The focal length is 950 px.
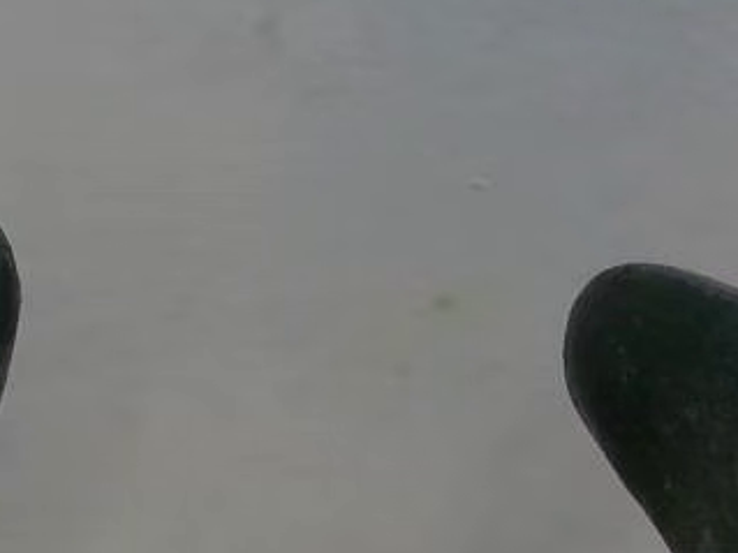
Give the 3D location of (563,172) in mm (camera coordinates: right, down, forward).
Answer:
(70, -39, 357)

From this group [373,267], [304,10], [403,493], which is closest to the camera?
[304,10]

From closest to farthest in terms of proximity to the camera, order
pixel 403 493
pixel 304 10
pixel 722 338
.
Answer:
pixel 722 338
pixel 304 10
pixel 403 493

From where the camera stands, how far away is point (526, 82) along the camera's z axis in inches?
13.19

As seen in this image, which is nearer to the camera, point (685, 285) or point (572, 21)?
point (685, 285)

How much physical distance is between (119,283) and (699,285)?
0.934ft

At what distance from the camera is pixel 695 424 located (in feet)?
0.284

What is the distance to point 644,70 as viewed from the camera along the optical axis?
339 mm

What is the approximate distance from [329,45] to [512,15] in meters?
0.062

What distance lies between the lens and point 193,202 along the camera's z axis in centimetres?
33.8

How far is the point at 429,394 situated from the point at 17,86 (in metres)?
0.209

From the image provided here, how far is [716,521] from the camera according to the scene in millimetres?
84

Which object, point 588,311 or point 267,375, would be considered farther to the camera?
point 267,375

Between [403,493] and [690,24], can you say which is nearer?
[690,24]

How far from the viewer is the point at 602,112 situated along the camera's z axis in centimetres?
34.6

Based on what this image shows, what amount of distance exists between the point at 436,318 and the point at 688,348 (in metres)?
0.296

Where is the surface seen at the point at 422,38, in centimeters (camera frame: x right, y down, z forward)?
(1.7, -8.1, 31.9)

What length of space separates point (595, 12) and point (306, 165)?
11.1 cm

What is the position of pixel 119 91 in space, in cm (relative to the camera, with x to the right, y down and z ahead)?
(-8.5, -6.3, 31.0)

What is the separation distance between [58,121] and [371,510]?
0.230 metres

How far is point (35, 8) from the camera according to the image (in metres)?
0.289

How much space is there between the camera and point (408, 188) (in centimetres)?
35.1

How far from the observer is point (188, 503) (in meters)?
0.418
